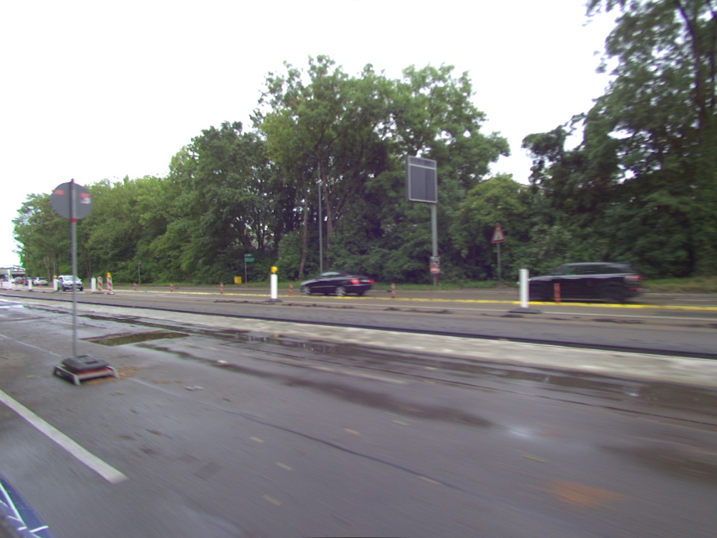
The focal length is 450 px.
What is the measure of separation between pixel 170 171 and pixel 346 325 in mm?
52991

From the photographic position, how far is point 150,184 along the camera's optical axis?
218 feet

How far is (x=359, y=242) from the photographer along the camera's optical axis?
110ft

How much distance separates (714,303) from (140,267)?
59.5 metres

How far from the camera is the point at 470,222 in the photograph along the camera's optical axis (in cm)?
2810

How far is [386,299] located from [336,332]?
9.70 metres

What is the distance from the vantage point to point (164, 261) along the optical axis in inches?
2131

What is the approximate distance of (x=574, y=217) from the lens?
24274 mm

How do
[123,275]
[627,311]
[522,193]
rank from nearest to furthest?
[627,311] < [522,193] < [123,275]

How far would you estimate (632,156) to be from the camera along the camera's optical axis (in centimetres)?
1964

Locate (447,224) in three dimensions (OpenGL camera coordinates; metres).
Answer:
(5.74, 2.81, -28.99)

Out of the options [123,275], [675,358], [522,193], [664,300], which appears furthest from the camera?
[123,275]

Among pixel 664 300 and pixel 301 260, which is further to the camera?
pixel 301 260

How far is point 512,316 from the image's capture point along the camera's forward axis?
11.8m

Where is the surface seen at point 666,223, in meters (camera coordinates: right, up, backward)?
(14.96, 2.12, -21.79)

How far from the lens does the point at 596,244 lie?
880 inches

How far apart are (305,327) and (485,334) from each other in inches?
189

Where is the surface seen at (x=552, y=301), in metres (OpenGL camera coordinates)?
(7.09, -1.13, -16.34)

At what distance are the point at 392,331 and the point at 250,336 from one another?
10.9 ft

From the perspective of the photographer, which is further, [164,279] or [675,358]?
[164,279]

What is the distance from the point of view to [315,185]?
3786cm

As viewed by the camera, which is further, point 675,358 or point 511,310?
point 511,310

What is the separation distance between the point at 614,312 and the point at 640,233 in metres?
11.1
